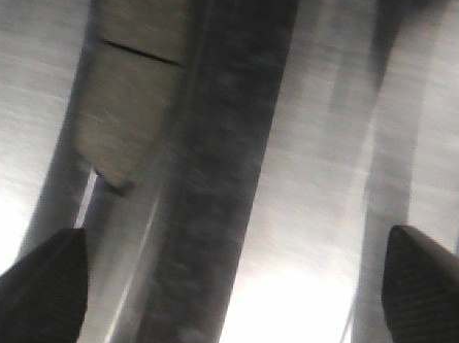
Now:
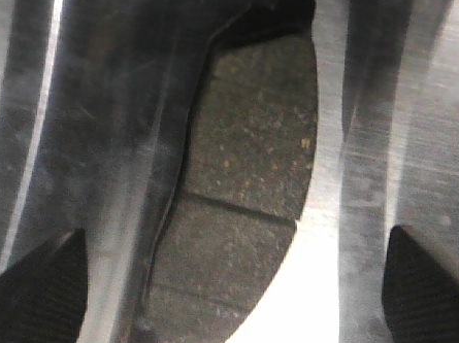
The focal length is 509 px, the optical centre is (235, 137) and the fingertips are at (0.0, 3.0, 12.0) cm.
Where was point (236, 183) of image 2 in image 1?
[135, 30]
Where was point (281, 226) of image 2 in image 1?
[172, 67]
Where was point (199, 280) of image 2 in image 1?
[116, 114]
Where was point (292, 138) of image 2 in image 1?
out of view
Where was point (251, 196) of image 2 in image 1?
[146, 42]
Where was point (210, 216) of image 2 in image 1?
[118, 59]
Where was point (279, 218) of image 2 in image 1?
[169, 62]
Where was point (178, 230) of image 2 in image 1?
[98, 71]
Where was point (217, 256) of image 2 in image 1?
[127, 94]
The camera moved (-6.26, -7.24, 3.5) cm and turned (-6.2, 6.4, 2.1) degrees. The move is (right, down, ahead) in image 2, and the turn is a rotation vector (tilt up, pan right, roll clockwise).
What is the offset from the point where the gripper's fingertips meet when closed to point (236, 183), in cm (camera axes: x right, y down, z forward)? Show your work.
In image 1: (135, 30)
Lens distortion: small
Without the rotation = (135, 30) rotated by (6.2, -6.4, -2.1) degrees = (65, -28)
Parallax in y = -28 - 183 = -211 px
Pixels from centre = -28 - 137 = -165 px
Depth = (focal length * move down - pixels from centre * move ahead) / parallax = (509 * (-7.24) - (-165) * 3.5) / (-211) = (-3685.16 - (-577.5)) / (-211) = -3107.66 / (-211) = 14.7 cm
Right of the camera = (x - centre x) * depth / focal length = (236 - 235) * 14.7 / 509 = 0.0 cm
Down from the camera = (y - centre y) * depth / focal length = (183 - 137) * 14.7 / 509 = 1.3 cm
Offset = (right, down, depth) - fingertips = (0.0, 1.3, 14.7) - (0.0, 3.0, 12.0) = (0.0, -1.7, 2.7) cm
Between the fingers? no
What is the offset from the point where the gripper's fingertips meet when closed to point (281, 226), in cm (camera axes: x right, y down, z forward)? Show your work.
In image 1: (172, 67)
Lens distortion: small
Without the rotation = (172, 67) rotated by (6.2, -6.4, -2.1) degrees = (107, 11)
Parallax in y = 11 - 226 = -215 px
Pixels from centre = 11 - 137 = -126 px
Depth = (focal length * move down - pixels from centre * move ahead) / parallax = (509 * (-7.24) - (-126) * 3.5) / (-215) = (-3685.16 - (-441)) / (-215) = -3244.16 / (-215) = 15.1 cm
Right of the camera = (x - centre x) * depth / focal length = (281 - 235) * 15.1 / 509 = 1.4 cm
Down from the camera = (y - centre y) * depth / focal length = (226 - 137) * 15.1 / 509 = 2.6 cm
Offset = (right, down, depth) - fingertips = (1.4, 2.6, 15.1) - (0.0, 3.0, 12.0) = (1.4, -0.4, 3.1) cm
Between the fingers? no
